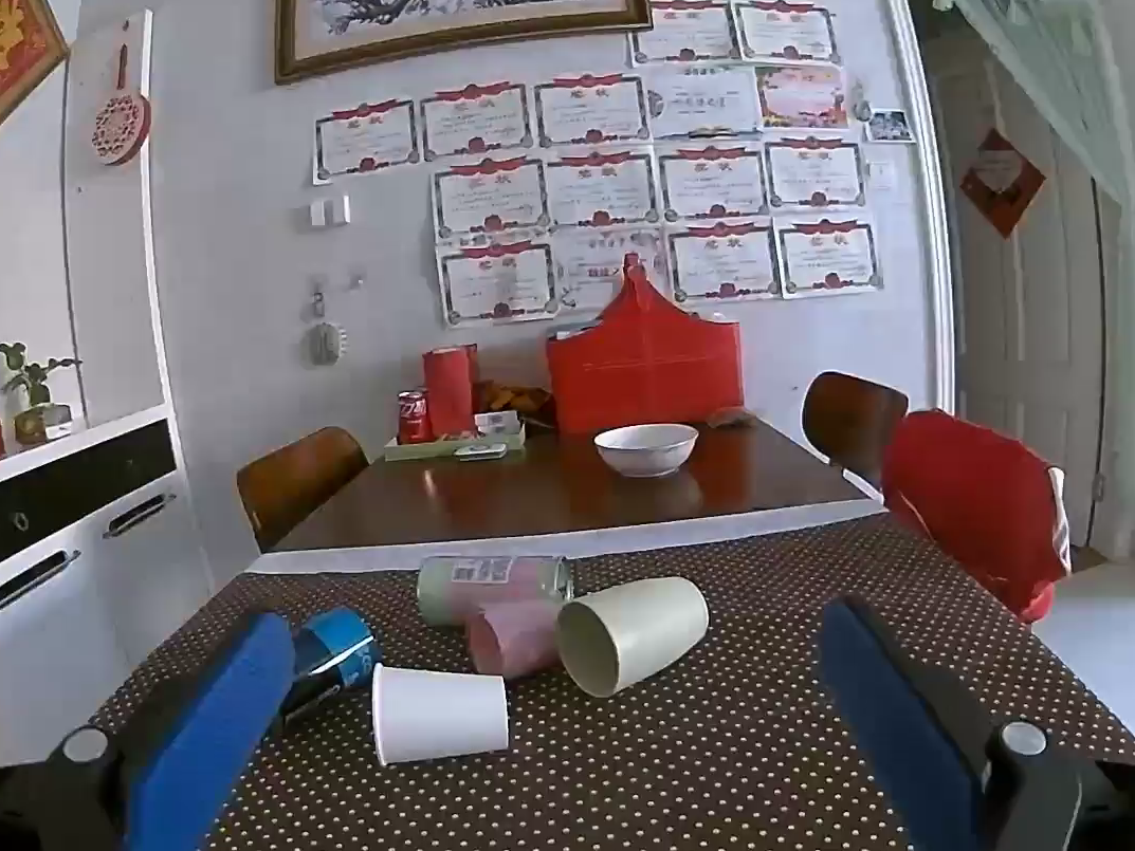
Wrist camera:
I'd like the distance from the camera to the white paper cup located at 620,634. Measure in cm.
44.0cm.

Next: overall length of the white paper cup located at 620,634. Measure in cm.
12.2cm.

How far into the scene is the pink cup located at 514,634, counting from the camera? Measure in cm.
48.4cm.

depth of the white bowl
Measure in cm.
110.0cm.

